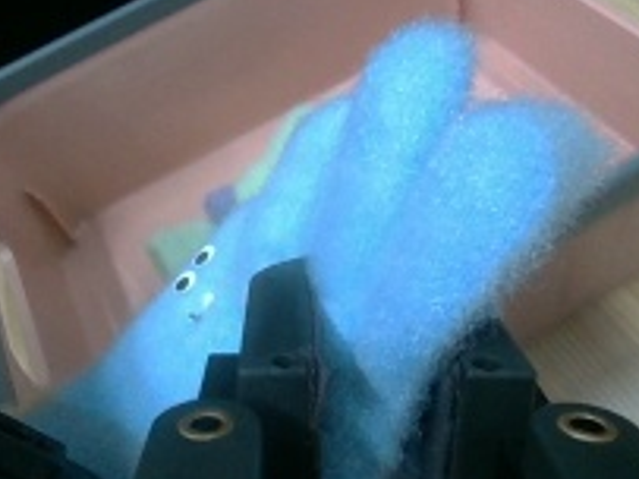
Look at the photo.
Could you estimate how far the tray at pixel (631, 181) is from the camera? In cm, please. approximately 19.3 centimeters
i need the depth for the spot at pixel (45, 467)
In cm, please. approximately 10.4 centimeters
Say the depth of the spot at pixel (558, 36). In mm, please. approximately 317 millimeters
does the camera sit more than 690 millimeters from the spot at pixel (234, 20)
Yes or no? no
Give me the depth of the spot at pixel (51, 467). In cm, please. approximately 10.6 centimeters
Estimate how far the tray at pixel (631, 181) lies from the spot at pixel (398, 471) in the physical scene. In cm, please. approximately 14.1 centimeters
